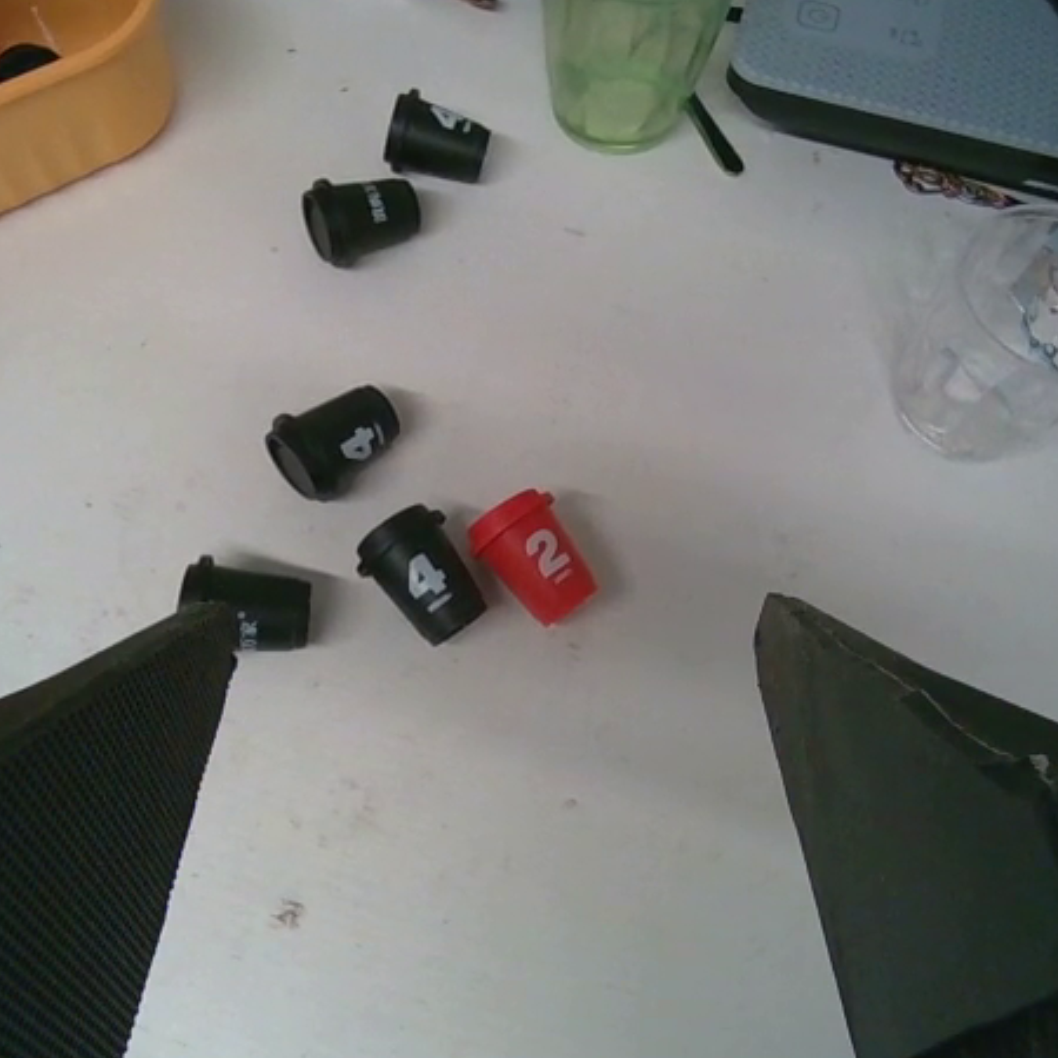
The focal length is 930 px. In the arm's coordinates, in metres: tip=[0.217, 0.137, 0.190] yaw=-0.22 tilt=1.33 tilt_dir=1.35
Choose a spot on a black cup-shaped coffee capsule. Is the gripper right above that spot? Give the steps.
Black cup-shaped coffee capsule: pixel (407, 556)
Where the gripper would land: (484, 805)
Gap right in the image ≈ -0.025 m
Gap up in the image ≈ 0.076 m
Image right, in the arm's axes = (cos(yaw), sin(yaw)) = (cos(-0.22), sin(-0.22)) = (0.976, -0.218)
Image up, in the arm's axes = (-sin(yaw), cos(yaw)) = (0.218, 0.976)
Move = gap right * image right + gap up * image up = -0.025 * (0.976, -0.218) + 0.076 * (0.218, 0.976) = (-0.008, 0.080) m
New position = tip + move = (0.217, 0.137) + (-0.008, 0.080) = (0.209, 0.217) m
Distance to move = sqrt((-0.008)^2 + 0.080^2) = 0.080 m
Lined up (within 0.02 m)? 0.080 >= 0.02, so no
